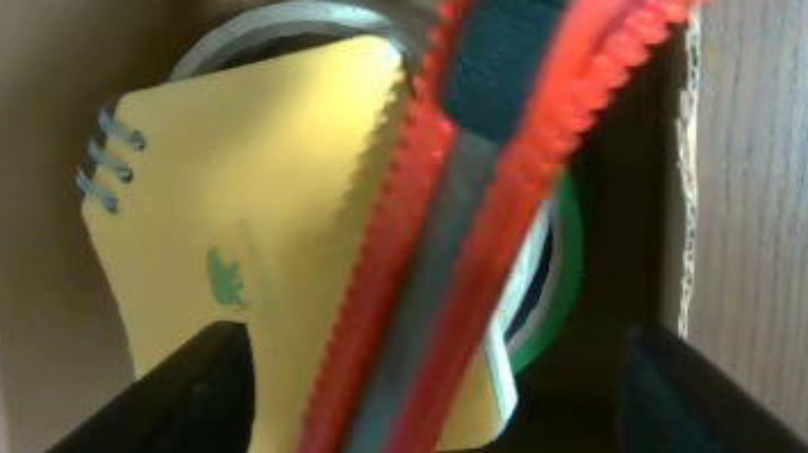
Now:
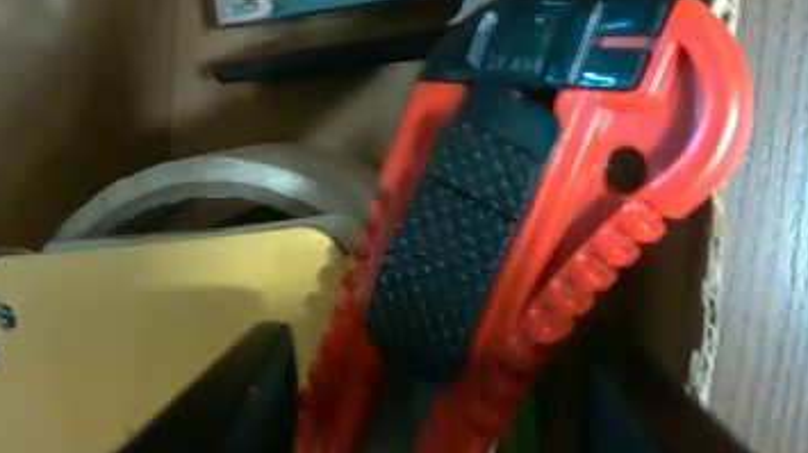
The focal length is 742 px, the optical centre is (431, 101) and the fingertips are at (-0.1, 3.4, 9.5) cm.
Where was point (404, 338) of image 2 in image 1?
[476, 112]
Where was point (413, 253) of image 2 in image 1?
[480, 42]
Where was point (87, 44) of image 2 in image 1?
out of view
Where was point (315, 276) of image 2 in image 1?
[389, 88]
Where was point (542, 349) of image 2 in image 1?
[589, 114]
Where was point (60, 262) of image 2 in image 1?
[177, 89]
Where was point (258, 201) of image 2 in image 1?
[327, 34]
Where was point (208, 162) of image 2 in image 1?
[282, 7]
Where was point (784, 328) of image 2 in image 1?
[807, 136]
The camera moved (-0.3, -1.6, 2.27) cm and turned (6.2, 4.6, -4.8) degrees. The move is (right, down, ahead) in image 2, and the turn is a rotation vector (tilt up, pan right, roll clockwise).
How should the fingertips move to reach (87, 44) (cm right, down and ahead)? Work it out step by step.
Match in image 1: out of view, so can't triangulate
Estimated depth: about 17.6 cm
Right of the camera = (x - centre x) * depth / focal length = (87 - 431) * 17.6 / 742 = -8.2 cm
Down from the camera = (y - centre y) * depth / focal length = (44 - 101) * 17.6 / 742 = -1.4 cm
Offset = (right, down, depth) - fingertips = (-8.2, -1.4, 17.6) - (-0.1, 3.4, 9.5) = (-8.1, -4.8, 8.1) cm
Would the fingertips close on that exact spot? no
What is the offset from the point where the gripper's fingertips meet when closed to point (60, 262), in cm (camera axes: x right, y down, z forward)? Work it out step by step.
Match in image 1: (177, 89)
Lens distortion: small
Corrected for the turn = (177, 89) rotated by (-6.2, -4.6, 4.8) degrees = (106, 146)
Disparity in y = 146 - 262 = -116 px
Pixels from centre = 146 - 101 = 45 px
Depth = (focal length * move down - pixels from centre * move ahead) / disparity = (742 * (-1.6) - 45 * 2.27) / (-116) = (-1187.2 - 102.15) / (-116) = -1289.35 / (-116) = 11.1 cm
Right of the camera = (x - centre x) * depth / focal length = (60 - 431) * 11.1 / 742 = -5.5 cm
Down from the camera = (y - centre y) * depth / focal length = (262 - 101) * 11.1 / 742 = 2.4 cm
Offset = (right, down, depth) - fingertips = (-5.5, 2.4, 11.1) - (-0.1, 3.4, 9.5) = (-5.4, -1.0, 1.6) cm
Would the fingertips close on that exact spot? no
